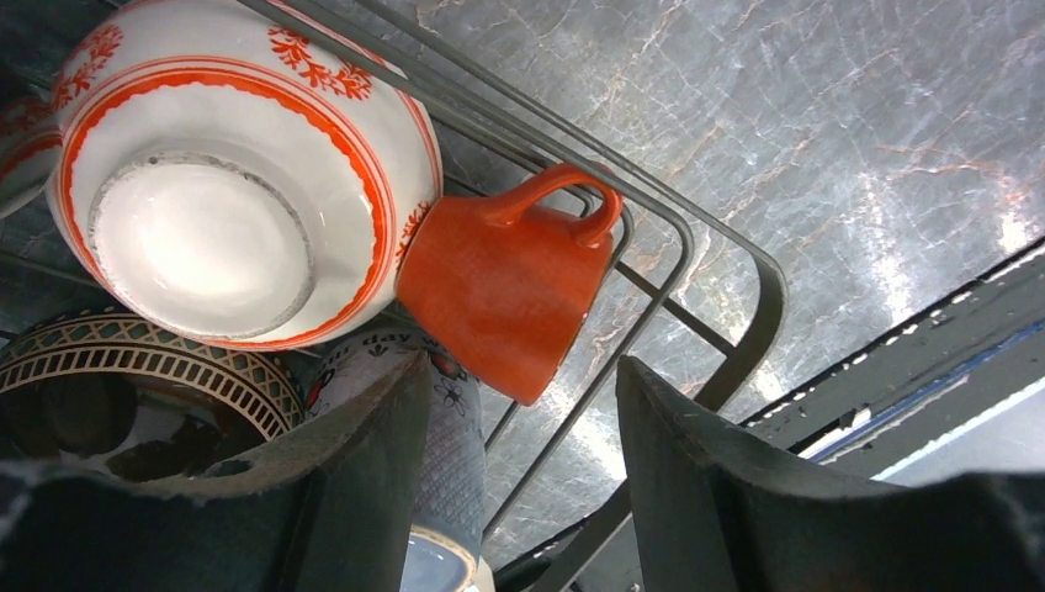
For the orange cup, the width is 0.056 m.
From the look of it, the orange cup is 0.156 m from the camera.
